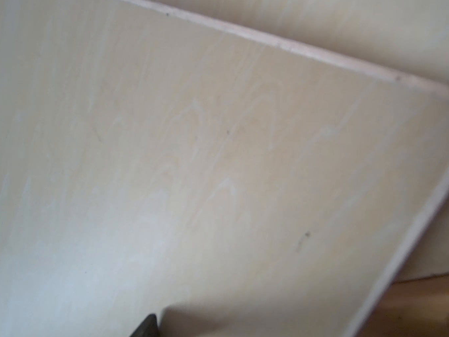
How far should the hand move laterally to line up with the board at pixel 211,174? I'd say 1.3 centimetres to the left.
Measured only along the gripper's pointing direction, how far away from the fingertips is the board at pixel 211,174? That'd be 1.1 centimetres.
